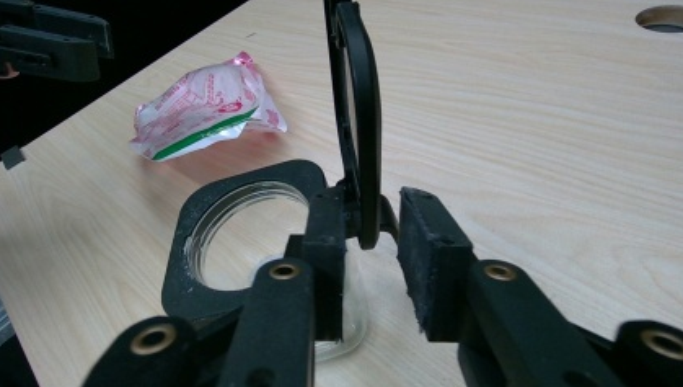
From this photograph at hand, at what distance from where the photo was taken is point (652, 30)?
32.3 cm

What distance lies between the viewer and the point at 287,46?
1.455ft

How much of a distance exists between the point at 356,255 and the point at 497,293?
0.168 meters

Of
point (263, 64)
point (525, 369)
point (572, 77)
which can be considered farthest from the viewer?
point (263, 64)

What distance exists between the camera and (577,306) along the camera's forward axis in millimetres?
180

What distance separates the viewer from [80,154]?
0.393 m

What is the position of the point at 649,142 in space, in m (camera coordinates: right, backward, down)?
(0.204, -0.233, -0.034)

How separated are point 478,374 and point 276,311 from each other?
1.56 inches

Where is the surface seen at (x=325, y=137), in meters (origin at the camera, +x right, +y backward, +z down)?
(-0.014, -0.312, -0.049)

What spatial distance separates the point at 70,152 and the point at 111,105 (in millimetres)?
86

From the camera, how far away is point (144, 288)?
25.2cm

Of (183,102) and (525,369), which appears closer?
(525,369)

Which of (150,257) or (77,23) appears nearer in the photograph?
(77,23)

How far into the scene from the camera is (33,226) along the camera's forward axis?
0.327 metres

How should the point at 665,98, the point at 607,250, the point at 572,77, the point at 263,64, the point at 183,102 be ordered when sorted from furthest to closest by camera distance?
the point at 263,64, the point at 183,102, the point at 572,77, the point at 665,98, the point at 607,250

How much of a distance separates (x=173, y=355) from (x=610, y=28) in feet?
1.380

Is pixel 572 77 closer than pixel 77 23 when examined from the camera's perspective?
No

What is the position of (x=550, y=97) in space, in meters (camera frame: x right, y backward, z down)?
(0.167, -0.282, -0.077)

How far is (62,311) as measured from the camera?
0.255m

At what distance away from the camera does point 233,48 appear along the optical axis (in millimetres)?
479

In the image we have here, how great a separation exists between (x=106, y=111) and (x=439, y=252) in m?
0.501

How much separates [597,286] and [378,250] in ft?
0.390

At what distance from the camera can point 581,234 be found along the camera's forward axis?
20.4 centimetres
